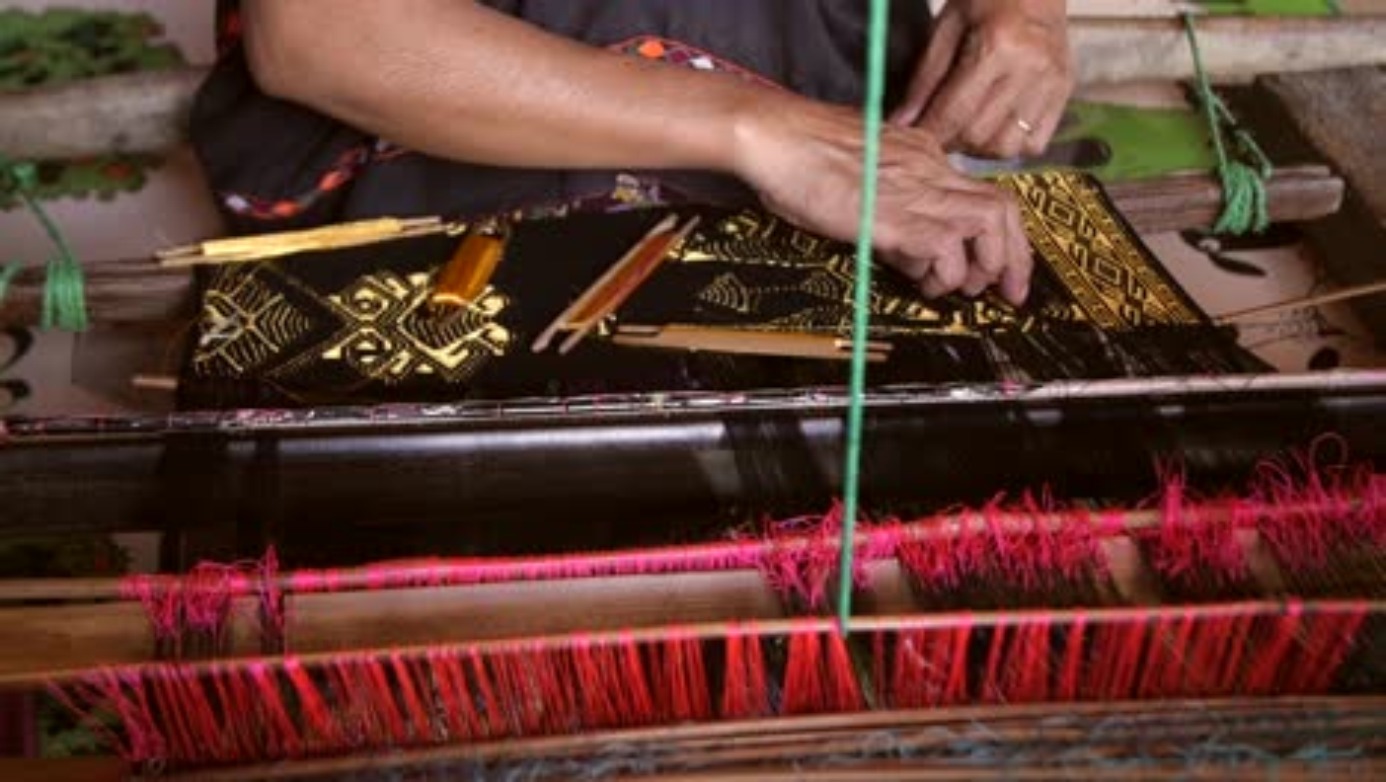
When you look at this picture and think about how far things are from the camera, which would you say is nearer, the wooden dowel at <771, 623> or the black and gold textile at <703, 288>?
Closer: the wooden dowel
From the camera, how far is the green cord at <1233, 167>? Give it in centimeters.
142.2 cm or so.
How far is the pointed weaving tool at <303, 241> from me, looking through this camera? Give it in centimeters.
Somewhere near 123.4 cm.
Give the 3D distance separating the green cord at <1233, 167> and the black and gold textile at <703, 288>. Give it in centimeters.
40.7 cm or so.
